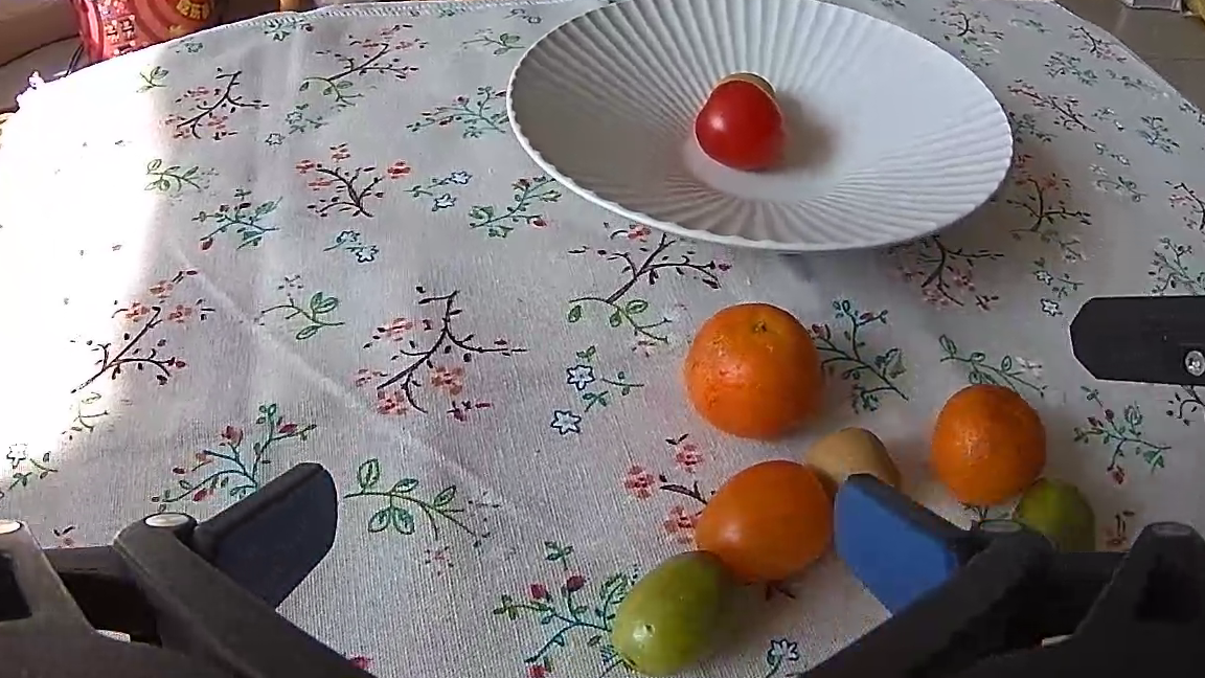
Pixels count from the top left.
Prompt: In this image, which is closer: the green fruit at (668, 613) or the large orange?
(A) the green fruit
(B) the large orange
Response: A

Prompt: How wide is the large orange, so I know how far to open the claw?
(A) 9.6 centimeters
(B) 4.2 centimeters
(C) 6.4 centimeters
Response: B

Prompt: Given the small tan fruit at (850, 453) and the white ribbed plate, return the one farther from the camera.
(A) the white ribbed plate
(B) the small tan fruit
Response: A

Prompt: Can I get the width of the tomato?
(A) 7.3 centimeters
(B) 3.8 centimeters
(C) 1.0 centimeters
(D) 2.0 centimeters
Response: B

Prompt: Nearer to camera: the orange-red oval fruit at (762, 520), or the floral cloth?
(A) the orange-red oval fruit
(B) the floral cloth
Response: A

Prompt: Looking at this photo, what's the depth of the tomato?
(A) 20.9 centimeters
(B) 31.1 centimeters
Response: B

